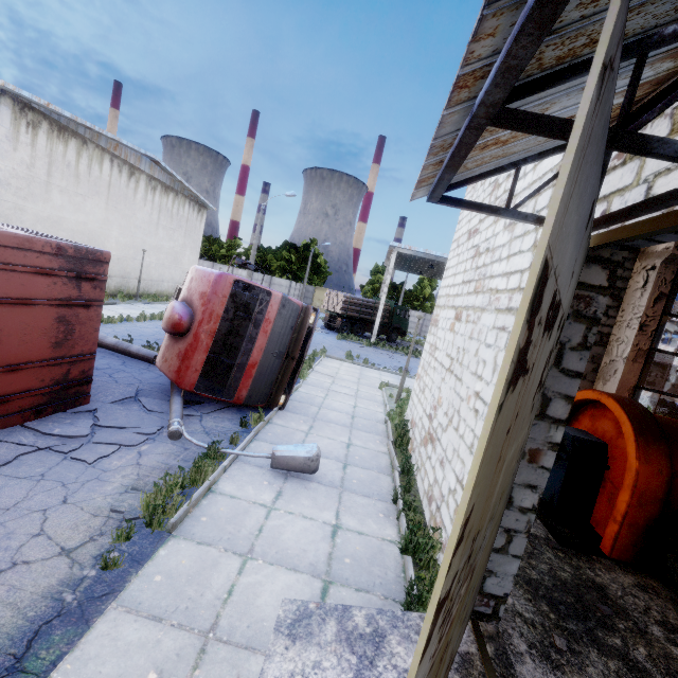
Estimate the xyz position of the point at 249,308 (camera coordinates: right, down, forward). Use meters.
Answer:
(-2.32, -0.78, 8.80)

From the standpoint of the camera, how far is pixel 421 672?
1.10 m

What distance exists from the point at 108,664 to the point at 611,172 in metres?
5.96

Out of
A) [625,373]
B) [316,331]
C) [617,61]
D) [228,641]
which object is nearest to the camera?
[617,61]

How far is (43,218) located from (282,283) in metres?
30.9

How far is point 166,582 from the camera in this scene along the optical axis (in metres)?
3.58

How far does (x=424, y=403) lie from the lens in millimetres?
8023

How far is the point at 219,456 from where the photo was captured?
6.00m

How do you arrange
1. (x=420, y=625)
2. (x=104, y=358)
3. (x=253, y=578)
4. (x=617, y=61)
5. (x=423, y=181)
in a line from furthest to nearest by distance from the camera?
(x=104, y=358) > (x=253, y=578) > (x=420, y=625) > (x=423, y=181) > (x=617, y=61)

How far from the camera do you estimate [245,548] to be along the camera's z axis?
4266mm

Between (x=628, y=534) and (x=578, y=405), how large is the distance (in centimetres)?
238

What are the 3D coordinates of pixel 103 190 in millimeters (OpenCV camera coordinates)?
(-12787, -8075, 18391)

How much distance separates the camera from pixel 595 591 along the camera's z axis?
174 inches

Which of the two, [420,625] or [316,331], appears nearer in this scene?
[420,625]

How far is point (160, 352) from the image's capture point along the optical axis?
8492mm

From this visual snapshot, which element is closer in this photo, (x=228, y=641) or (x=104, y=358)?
(x=228, y=641)

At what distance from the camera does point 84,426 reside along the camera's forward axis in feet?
19.7

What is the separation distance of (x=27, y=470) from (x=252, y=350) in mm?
4334

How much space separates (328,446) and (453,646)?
5382mm

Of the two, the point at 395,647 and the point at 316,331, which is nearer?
the point at 395,647

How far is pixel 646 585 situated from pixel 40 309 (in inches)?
394

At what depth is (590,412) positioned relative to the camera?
6.46 meters

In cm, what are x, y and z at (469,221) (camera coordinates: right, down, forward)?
(306, -274, 793)
